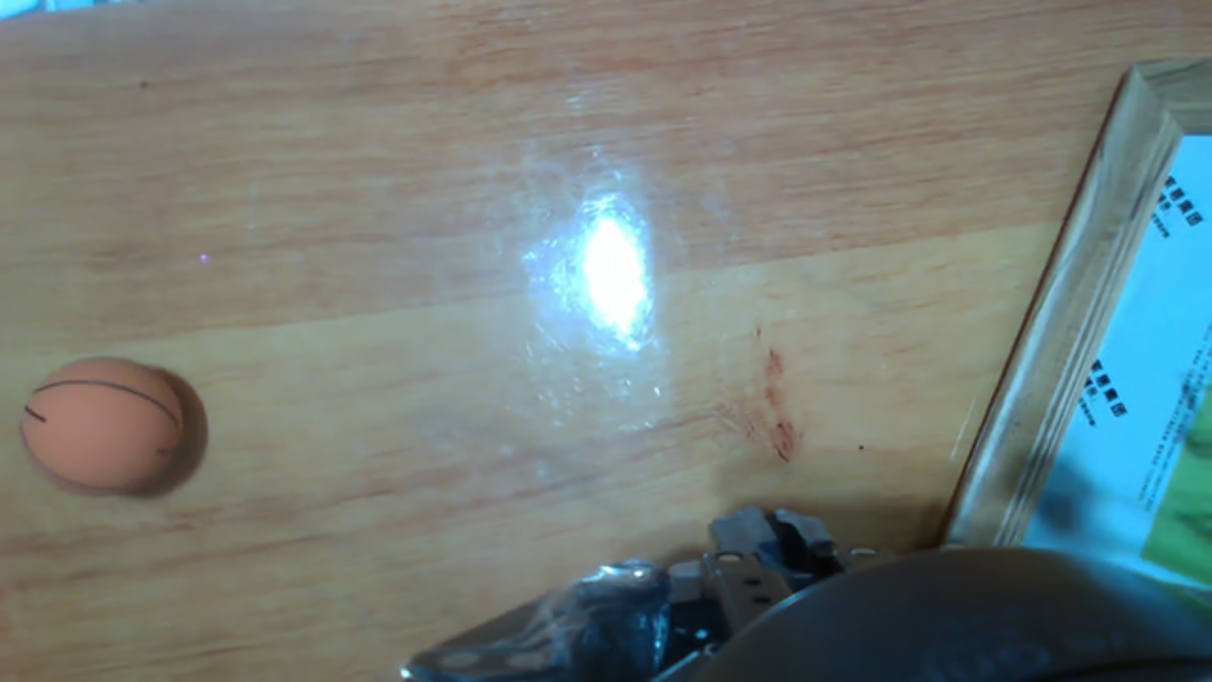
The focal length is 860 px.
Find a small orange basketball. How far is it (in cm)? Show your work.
Location: (103, 417)
Endpoints: (102, 358), (102, 493)
Size in pixels = 493 - 358 = 135 px
Actual size ≈ 5.9 cm
Depth = focal length × actual size / size in pixels = 860 × 5.9 / 135 = 37.6 cm
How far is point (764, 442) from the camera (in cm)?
39.3
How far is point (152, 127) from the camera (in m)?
0.410
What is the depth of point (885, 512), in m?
0.389
